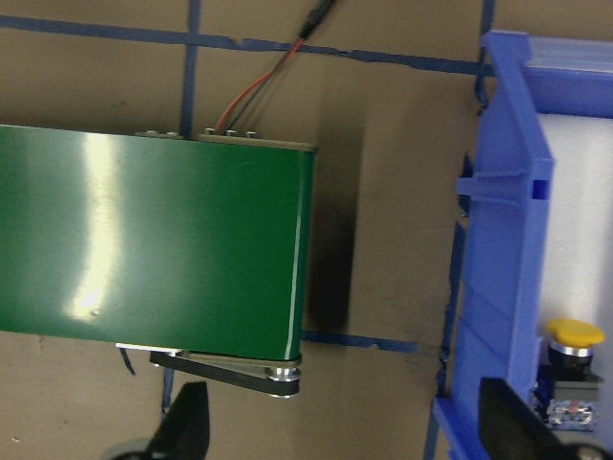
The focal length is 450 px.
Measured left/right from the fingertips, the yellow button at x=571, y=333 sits 17.9 centimeters to the right.
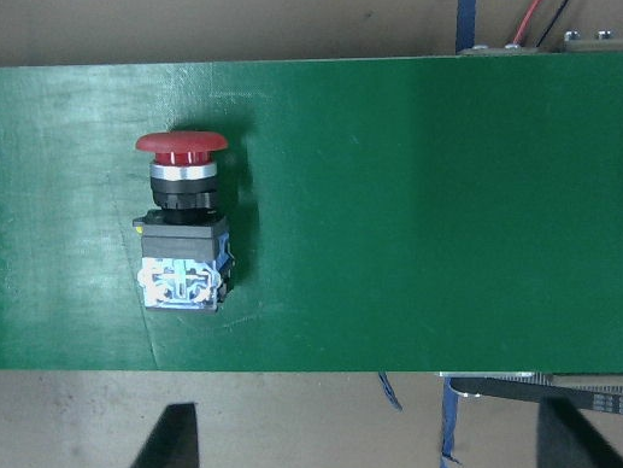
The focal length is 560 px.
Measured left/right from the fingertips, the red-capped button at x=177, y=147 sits 7.7 centimeters to the left.
